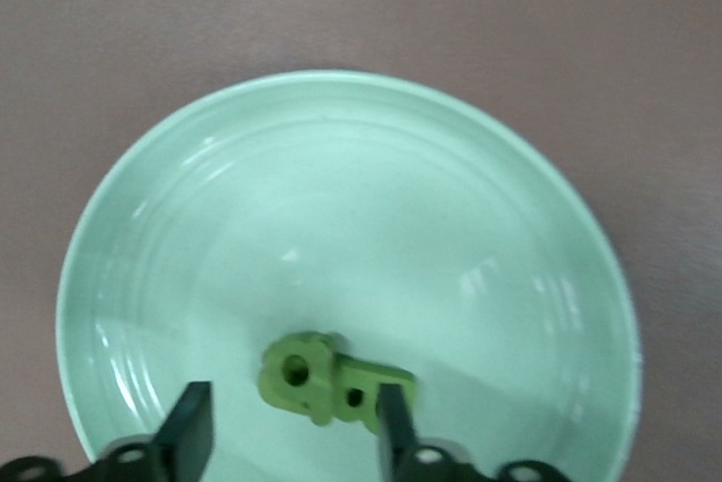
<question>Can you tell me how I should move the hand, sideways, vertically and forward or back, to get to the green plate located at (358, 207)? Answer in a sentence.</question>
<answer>Move the gripper 2.2 cm to the right, 6.8 cm up and 3.2 cm forward.</answer>
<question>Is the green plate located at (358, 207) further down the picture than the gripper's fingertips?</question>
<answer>No.</answer>
